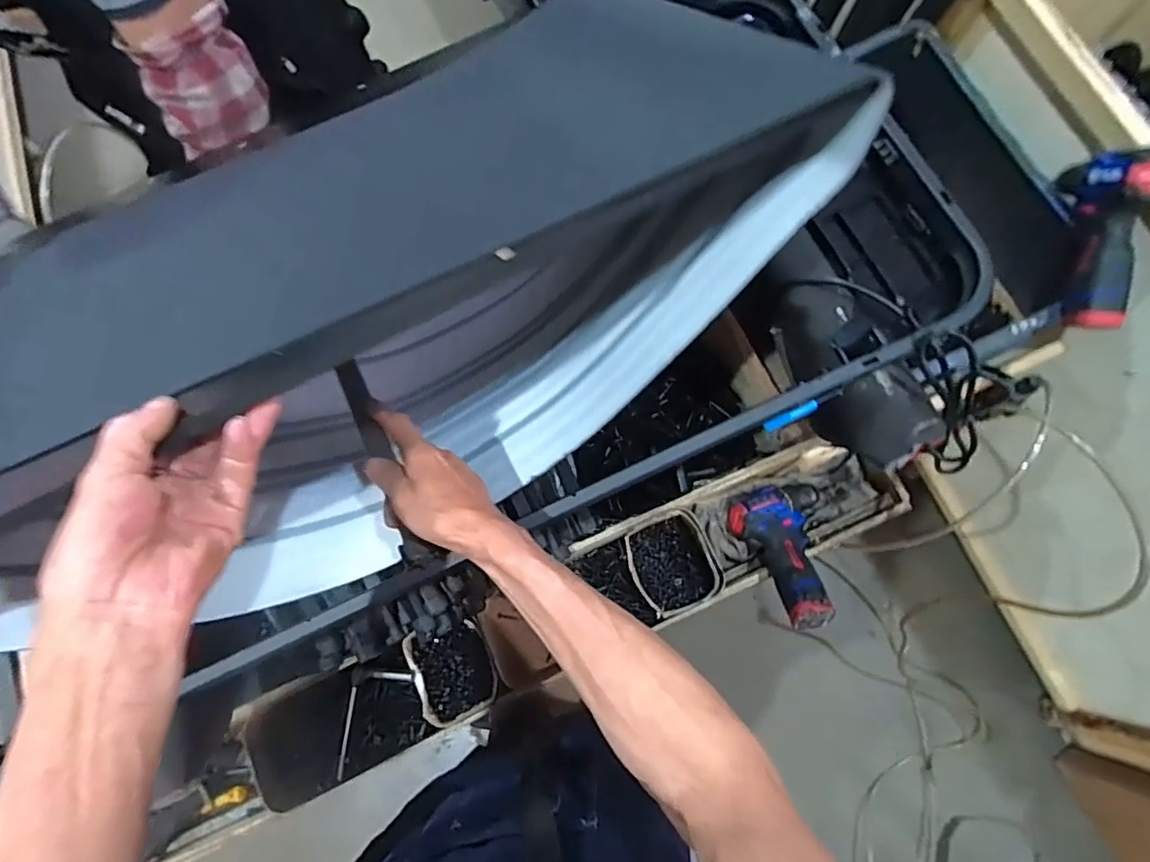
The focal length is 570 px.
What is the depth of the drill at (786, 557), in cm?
78.7
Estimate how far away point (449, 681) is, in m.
0.721
